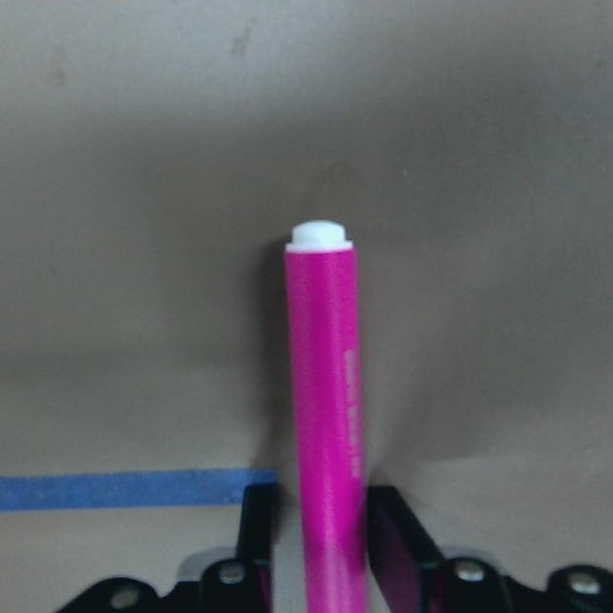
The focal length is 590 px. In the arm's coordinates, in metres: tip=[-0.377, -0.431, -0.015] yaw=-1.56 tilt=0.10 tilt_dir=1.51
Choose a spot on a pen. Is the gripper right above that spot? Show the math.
Pen: at (319, 256)
Going straight down, the gripper lands at: (322, 521)
Error right in the image: about 0.002 m
Error up in the image: about 0.072 m
Image right, in the arm's axes = (cos(yaw), sin(yaw)) = (cos(-1.56), sin(-1.56)) = (0.011, -1.000)
Image up, in the arm's axes = (-sin(yaw), cos(yaw)) = (1.000, 0.011)
Move = error right * image right + error up * image up = 0.002 * (0.011, -1.000) + 0.072 * (1.000, 0.011) = (0.072, -0.001) m
New position = tip + move = (-0.377, -0.431) + (0.072, -0.001) = (-0.305, -0.432) m
Length of the move = sqrt(0.072^2 + (-0.001)^2) = 0.072 m
Lined up (within 0.02 m)? 0.072 >= 0.02, so no
